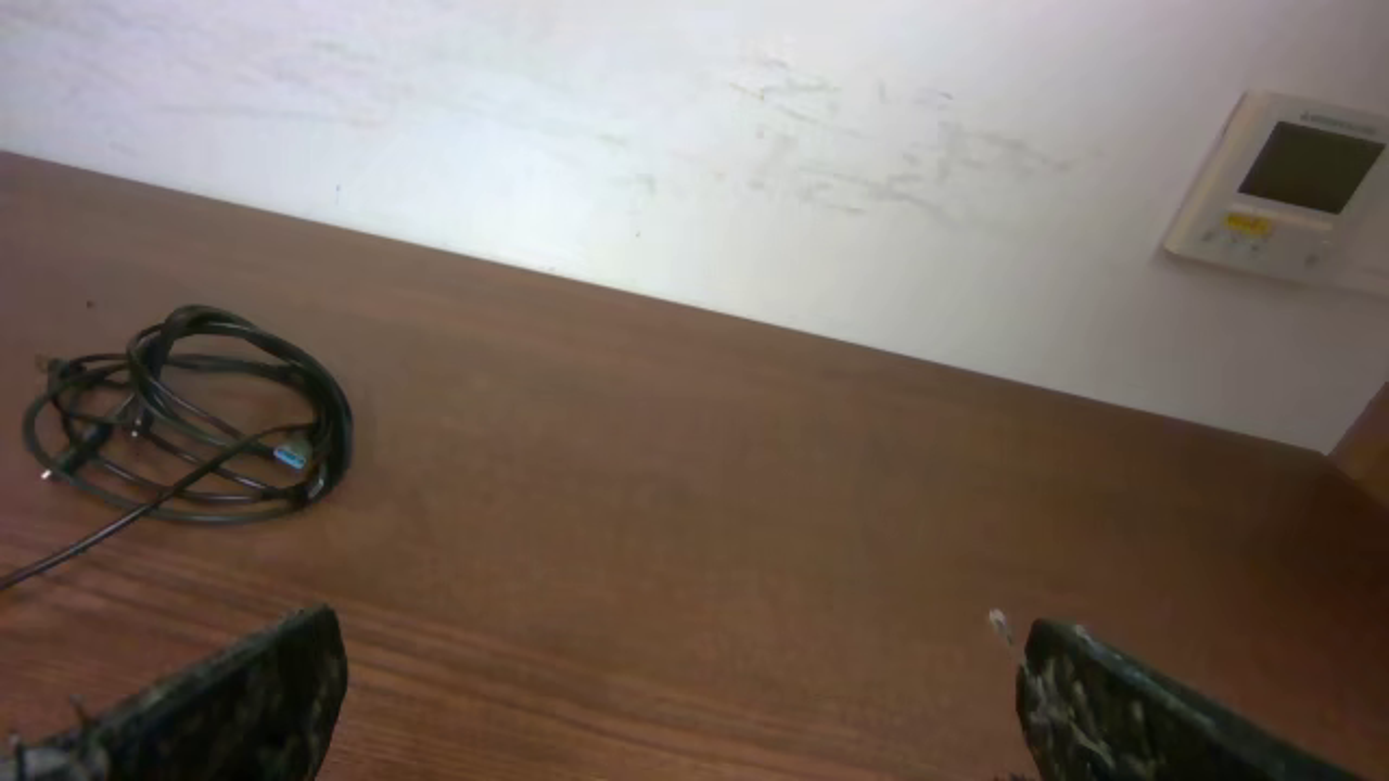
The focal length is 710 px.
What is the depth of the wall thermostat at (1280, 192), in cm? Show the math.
Actual size ≈ 12.9 cm
Opposite edges: (1262, 272), (1303, 99)
Size in pixels = √((1303 - 1262)² + (272 - 99)²) = 178 px
Depth = focal length · actual size / size in pixels = 710 · 12.9 / 178 = 51.5 cm
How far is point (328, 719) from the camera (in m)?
0.091
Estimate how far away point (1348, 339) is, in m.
0.589
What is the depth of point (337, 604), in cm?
28.6
